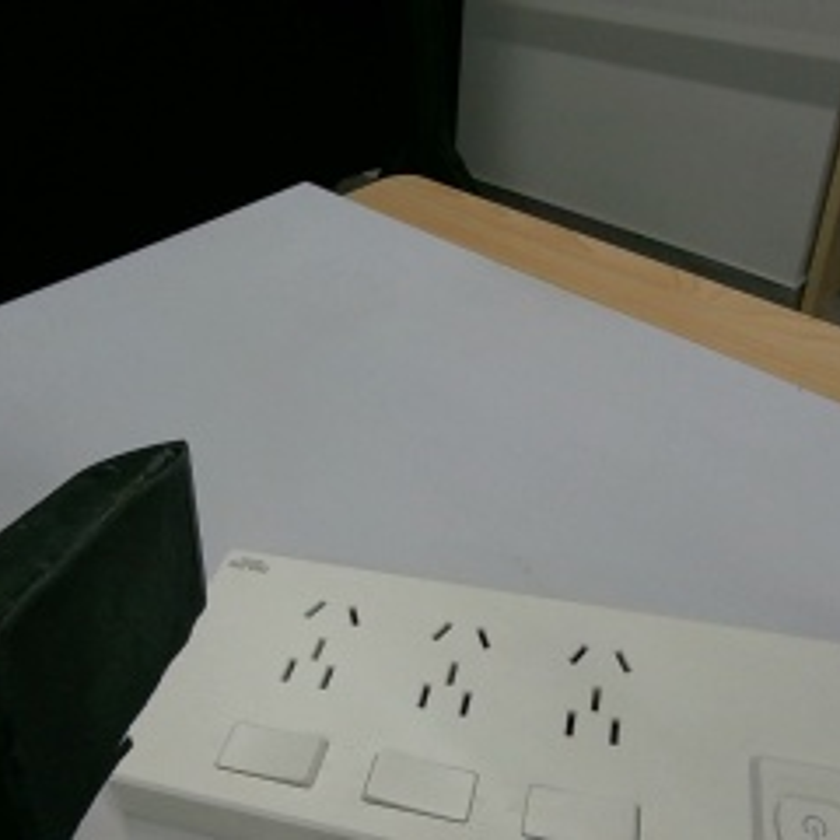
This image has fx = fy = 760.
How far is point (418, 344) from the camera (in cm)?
41.4
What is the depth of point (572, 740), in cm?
21.5
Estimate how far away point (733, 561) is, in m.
0.29
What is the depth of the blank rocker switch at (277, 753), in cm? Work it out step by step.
Actual size ≈ 2.9 cm
Endpoints: (225, 742), (321, 764)
Apparent size = √((321 - 225)² + (764 - 742)²) = 98 px
Distance from the camera = focal length · actual size / apparent size = 760 · 2.9 / 98 = 22.5 cm
